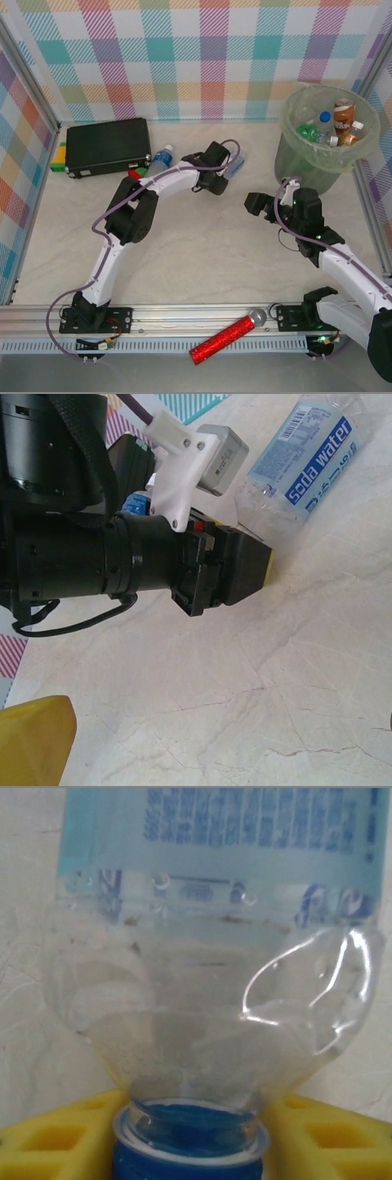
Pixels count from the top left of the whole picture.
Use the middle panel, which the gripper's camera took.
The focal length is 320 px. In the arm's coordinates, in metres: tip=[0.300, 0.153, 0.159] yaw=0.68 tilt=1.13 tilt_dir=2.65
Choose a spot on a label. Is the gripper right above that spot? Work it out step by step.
Label: at (317, 451)
Going straight down, the gripper lands at: (387, 744)
Gap right in the image ≈ 0.012 m, after correcting for the viewing angle (in raw pixels, the point is left of the landing spot)
Gap up in the image ≈ 0.207 m
Image right, in the arm's axes = (cos(yaw), sin(yaw)) = (cos(0.68), sin(0.68)) = (0.778, 0.629)
Image up, in the arm's axes = (-sin(yaw), cos(yaw)) = (-0.629, 0.778)
Move = gap right * image right + gap up * image up = 0.012 * (0.778, 0.629) + 0.207 * (-0.629, 0.778) = (-0.121, 0.169) m
Target = tip + move = (0.300, 0.153) + (-0.121, 0.169) = (0.179, 0.322) m
Length of the move = sqrt((-0.121)^2 + 0.169^2) = 0.208 m
Lined up (within 0.02 m)? 0.208 >= 0.02, so no
